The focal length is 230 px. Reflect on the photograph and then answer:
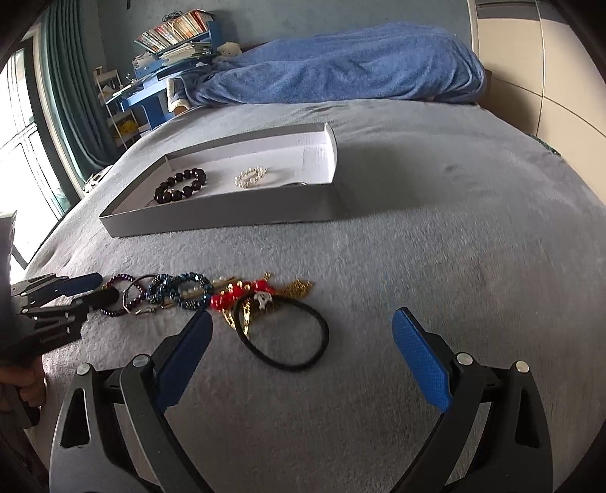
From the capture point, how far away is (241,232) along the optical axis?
0.206 metres

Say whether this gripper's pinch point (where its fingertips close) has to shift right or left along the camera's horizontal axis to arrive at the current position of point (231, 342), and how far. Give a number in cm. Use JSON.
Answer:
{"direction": "left", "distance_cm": 4.3}

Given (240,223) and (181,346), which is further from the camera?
(240,223)

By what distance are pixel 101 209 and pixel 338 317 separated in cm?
46.6

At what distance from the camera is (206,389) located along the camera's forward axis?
0.354ft

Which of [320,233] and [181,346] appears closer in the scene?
[181,346]

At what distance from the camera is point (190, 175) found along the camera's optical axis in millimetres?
312

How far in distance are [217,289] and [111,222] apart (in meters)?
0.191

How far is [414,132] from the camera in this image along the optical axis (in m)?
0.366

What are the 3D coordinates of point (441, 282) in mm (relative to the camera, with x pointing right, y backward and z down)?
(97, -138, 23)

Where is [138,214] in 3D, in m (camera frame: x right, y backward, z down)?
(-0.171, -0.203, -0.037)

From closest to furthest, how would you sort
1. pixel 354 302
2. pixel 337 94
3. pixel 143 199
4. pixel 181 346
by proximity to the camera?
1. pixel 181 346
2. pixel 354 302
3. pixel 143 199
4. pixel 337 94

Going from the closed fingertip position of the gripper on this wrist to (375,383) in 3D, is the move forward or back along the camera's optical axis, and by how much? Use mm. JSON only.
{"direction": "back", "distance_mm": 28}

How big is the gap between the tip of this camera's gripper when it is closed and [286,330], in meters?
0.015

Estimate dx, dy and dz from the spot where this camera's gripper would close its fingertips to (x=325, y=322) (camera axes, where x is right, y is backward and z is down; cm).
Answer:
(1.4, -0.3, 0.6)

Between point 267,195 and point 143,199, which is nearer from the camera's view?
point 267,195

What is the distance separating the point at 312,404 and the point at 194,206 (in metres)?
0.182

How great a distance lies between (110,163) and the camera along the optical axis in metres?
1.405

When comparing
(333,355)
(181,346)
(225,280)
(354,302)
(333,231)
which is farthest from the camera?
(333,231)

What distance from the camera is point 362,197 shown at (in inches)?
8.72

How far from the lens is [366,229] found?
0.186 meters

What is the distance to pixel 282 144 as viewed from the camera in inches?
12.97

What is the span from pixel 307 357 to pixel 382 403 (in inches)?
1.92

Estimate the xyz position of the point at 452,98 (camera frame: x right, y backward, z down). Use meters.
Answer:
(0.577, -0.599, -0.566)

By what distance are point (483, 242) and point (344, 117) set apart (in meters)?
0.420

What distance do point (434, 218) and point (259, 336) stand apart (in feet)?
0.572

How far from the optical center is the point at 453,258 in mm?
151
